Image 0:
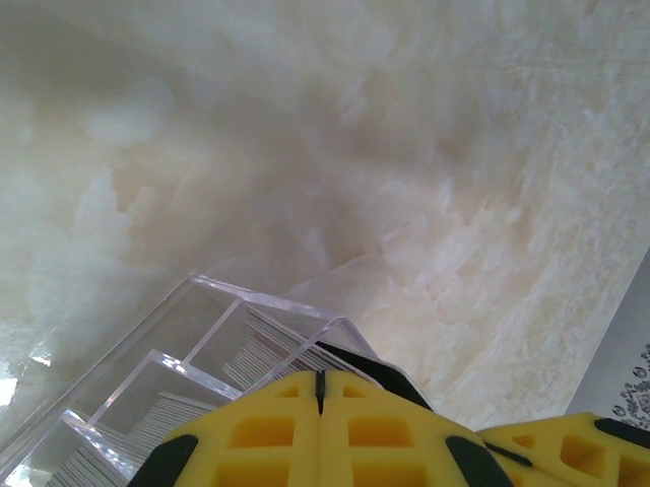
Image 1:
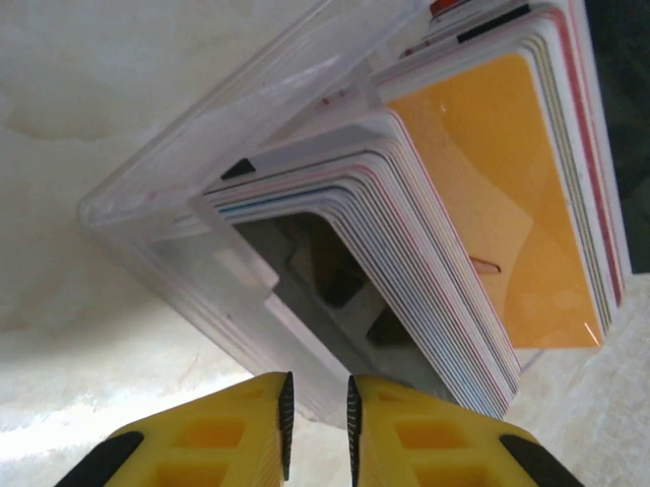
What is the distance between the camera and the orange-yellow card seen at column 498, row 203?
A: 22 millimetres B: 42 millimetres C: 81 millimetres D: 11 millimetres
C
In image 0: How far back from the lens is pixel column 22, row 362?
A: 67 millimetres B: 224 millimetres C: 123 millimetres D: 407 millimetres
C
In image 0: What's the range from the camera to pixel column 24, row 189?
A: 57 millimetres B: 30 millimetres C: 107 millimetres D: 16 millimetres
C
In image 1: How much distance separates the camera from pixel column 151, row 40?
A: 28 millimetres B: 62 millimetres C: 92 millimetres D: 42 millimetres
C
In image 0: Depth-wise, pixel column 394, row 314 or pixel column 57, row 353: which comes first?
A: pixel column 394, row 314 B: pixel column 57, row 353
B
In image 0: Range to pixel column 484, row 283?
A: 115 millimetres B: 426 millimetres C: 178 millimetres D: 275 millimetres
D
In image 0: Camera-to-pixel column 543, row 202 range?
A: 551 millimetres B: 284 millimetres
B
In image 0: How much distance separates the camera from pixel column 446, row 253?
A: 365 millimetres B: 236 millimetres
B
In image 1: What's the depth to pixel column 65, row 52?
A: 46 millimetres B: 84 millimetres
B
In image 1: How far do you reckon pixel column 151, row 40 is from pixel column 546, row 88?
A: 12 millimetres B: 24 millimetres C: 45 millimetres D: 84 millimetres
D
